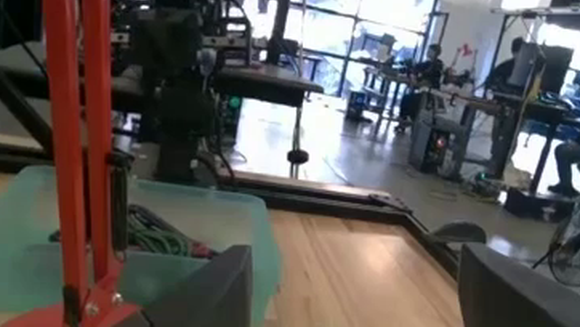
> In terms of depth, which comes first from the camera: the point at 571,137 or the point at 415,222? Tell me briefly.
The point at 415,222 sits closer.
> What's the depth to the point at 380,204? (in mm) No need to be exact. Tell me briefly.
Depth: 857 mm.
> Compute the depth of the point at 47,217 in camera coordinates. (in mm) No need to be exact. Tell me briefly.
It's about 556 mm away.
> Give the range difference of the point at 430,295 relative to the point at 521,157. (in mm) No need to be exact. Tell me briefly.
Something like -3994 mm.
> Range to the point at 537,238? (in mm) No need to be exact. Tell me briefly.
Its depth is about 3730 mm.
